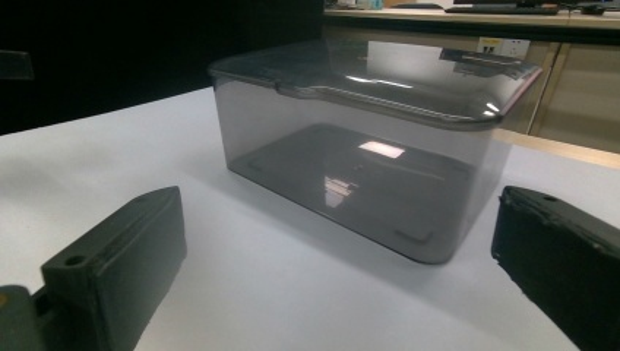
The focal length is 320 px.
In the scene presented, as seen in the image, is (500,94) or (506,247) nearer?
(506,247)

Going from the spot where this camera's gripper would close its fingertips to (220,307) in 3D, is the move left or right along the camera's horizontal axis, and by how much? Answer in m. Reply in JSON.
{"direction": "left", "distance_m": 0.060}

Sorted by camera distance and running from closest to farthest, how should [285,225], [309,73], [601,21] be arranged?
[309,73] → [285,225] → [601,21]

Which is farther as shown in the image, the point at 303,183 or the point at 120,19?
the point at 120,19

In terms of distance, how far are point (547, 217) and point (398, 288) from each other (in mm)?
132

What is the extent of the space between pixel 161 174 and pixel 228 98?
11.0 centimetres

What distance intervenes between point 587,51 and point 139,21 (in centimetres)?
147.0

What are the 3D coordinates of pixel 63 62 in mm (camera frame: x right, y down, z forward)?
(-575, -264, 737)

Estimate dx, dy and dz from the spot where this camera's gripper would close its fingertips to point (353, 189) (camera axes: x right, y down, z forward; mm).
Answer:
(21, 3, 104)

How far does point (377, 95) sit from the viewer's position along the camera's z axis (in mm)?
181

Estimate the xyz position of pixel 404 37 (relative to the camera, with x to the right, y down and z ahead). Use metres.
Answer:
(0.424, -0.614, 1.413)

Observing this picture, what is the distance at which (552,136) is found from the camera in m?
1.274

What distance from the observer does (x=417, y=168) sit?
0.177 metres

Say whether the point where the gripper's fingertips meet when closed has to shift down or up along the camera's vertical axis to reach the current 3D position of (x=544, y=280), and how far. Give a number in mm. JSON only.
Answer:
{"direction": "down", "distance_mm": 18}

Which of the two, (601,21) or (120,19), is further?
(601,21)

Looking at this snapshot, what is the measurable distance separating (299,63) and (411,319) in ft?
0.647

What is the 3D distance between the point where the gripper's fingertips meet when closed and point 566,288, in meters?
0.067

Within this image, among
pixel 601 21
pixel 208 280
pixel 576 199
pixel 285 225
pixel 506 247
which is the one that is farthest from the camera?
pixel 601 21

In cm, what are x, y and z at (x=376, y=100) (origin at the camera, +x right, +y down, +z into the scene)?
(3.7, -4.2, 17.7)

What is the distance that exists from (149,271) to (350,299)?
13.9 cm

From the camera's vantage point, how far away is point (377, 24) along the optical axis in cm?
122.9

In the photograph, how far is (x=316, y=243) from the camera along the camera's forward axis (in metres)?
0.224

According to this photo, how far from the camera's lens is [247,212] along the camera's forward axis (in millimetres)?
256

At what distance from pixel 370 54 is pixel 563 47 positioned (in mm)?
1262

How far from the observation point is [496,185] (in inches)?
11.03

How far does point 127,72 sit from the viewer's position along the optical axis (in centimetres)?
89.1

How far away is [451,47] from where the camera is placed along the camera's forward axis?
1.316 m
